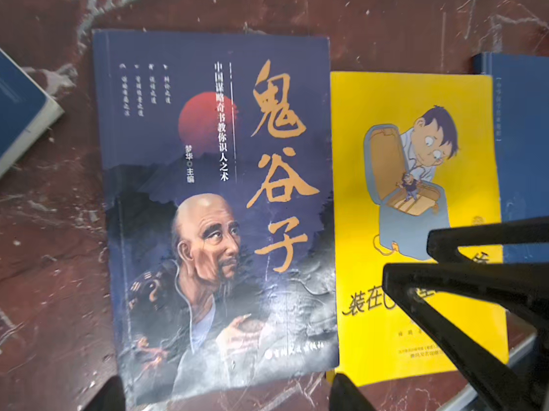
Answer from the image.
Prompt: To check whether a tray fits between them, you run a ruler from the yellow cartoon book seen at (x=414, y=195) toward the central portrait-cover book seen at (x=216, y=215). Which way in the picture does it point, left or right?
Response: Left.

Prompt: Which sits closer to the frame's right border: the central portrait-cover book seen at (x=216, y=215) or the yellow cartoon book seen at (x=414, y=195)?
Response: The yellow cartoon book.

